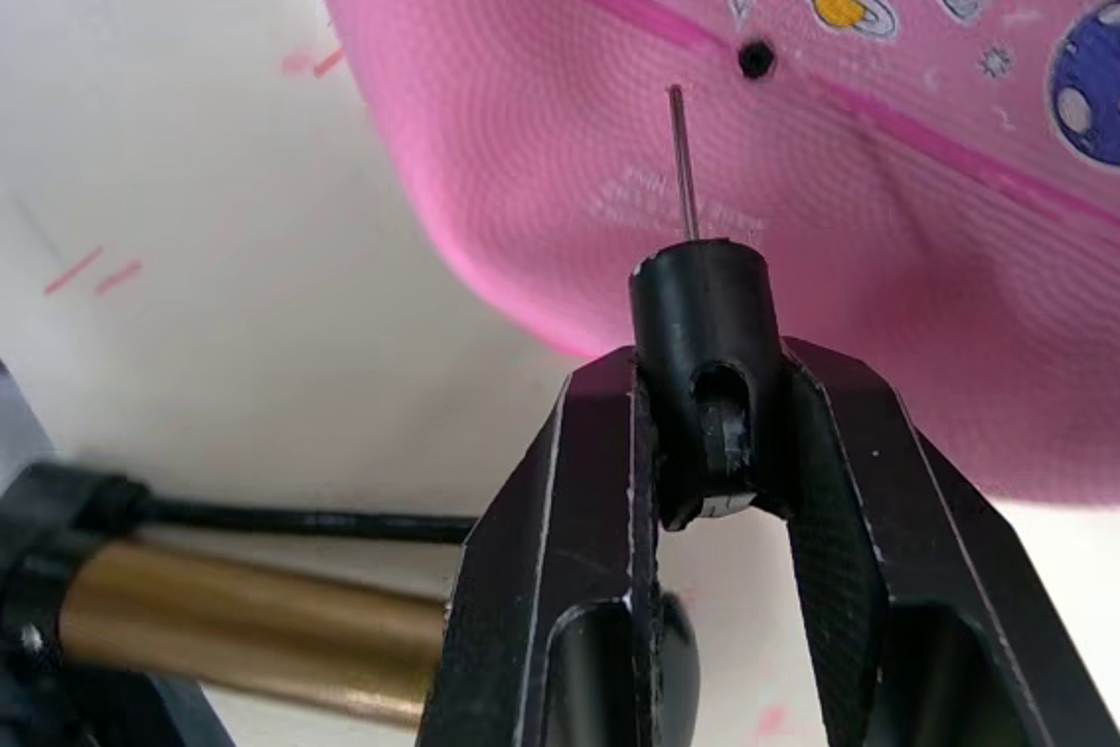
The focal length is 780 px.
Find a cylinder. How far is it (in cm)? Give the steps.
Location: (348, 649)
Edge pixels: (239, 688), (262, 570)
Apparent size = sqrt((262 - 239)**2 + (688 - 570)**2) = 120 px
Physical size ~ 2.8 cm
Depth = focal length * physical size / apparent size = 780 * 2.8 / 120 = 18.2 cm
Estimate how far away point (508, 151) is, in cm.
13.8
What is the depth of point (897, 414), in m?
0.076
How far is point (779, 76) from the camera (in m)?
0.138
